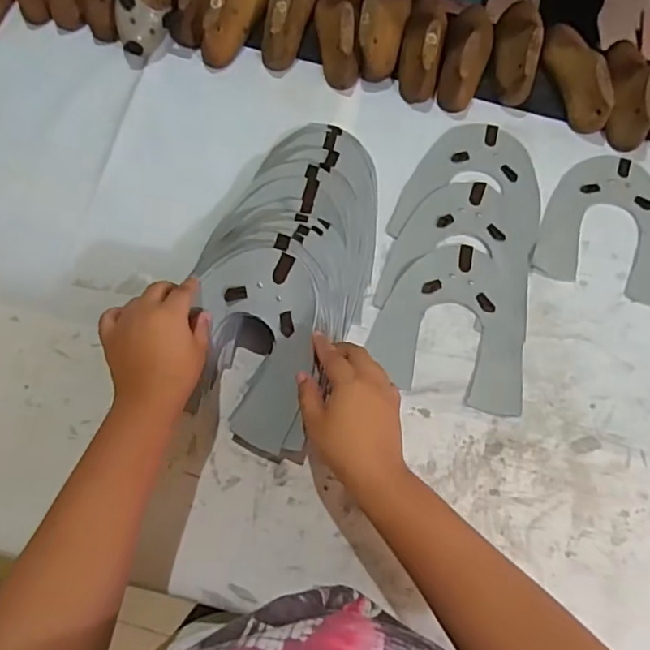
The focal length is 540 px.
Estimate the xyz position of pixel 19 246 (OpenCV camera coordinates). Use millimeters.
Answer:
(-312, -80, 532)

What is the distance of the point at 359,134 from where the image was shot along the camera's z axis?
23.80 inches

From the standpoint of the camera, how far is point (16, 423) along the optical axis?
0.486 m

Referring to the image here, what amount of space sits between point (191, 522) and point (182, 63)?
0.500 meters

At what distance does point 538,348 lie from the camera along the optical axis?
549mm

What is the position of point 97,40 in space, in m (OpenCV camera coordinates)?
(-0.265, -0.330, 0.620)

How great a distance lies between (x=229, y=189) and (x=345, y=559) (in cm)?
37.8

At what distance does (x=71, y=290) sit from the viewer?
529mm

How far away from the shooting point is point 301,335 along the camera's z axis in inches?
18.84

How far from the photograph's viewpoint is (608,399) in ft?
1.764

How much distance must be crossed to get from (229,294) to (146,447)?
158 millimetres

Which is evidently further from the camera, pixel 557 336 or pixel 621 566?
pixel 557 336

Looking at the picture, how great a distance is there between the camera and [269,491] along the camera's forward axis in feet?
1.592

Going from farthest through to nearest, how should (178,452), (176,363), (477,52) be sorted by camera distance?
(477,52), (178,452), (176,363)

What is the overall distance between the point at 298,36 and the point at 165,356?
0.415m

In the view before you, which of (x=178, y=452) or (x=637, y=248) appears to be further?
(x=637, y=248)

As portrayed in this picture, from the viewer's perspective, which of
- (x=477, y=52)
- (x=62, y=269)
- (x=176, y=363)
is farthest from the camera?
(x=477, y=52)

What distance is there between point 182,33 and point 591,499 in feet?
2.111

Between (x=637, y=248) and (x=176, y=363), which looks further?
(x=637, y=248)

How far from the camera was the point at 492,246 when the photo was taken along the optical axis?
0.573m

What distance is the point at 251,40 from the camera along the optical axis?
0.627 meters

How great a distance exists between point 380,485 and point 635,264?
0.396 m

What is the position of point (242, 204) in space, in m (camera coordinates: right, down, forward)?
(-0.086, -0.123, 0.551)
